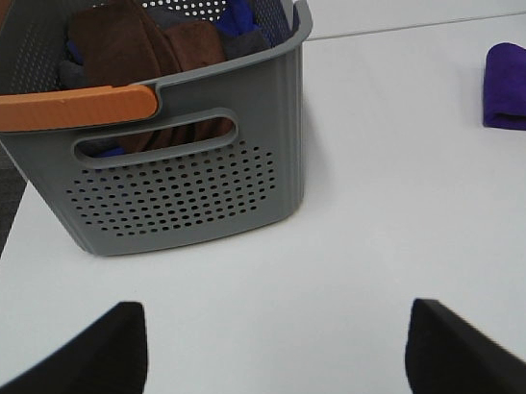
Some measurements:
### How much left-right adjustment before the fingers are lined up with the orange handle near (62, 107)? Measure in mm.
Looks like 141 mm to the left.

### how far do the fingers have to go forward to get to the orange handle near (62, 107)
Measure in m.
0.228 m along the approach axis.

